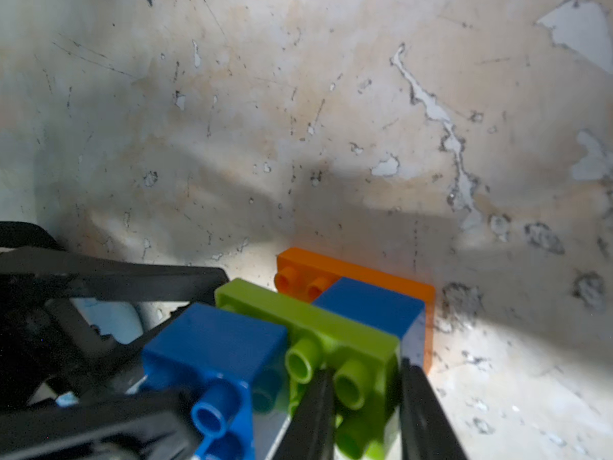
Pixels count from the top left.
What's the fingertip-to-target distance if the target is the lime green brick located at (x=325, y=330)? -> approx. 0.021 meters
